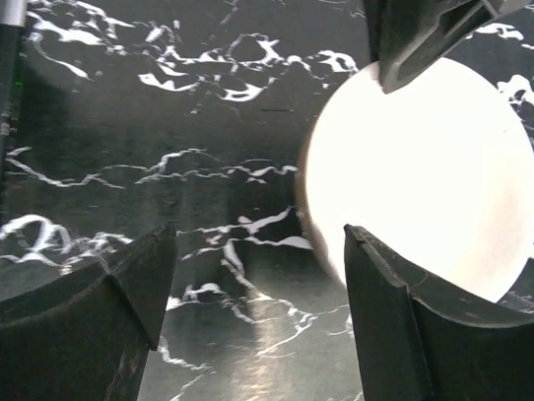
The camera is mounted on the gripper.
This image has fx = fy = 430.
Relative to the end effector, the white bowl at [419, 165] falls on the right.
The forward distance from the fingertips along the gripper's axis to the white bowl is two inches.
